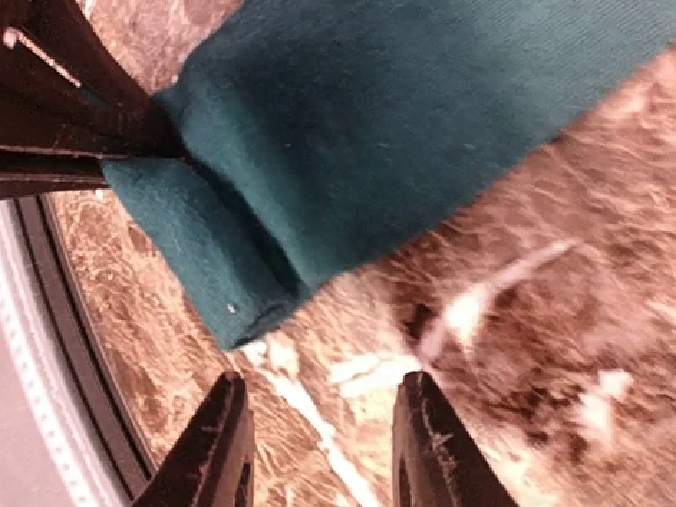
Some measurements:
Q1. What's the depth to the point at (227, 30)? Answer in cm. No need to be exact.
A1. Looks like 13 centimetres.

Q2. What's the depth to the point at (399, 341)? Answer in cm. No need to be exact.
A2. Looks like 12 centimetres.

Q3. What's the depth to the point at (560, 399)? Answer in cm. No need to be exact.
A3. Looks like 10 centimetres.

Q4. What's the depth to the point at (13, 358)? Answer in cm. No need to be exact.
A4. Looks like 26 centimetres.

Q5. What's the depth to the point at (249, 252)? Answer in cm. No need to be exact.
A5. Looks like 12 centimetres.

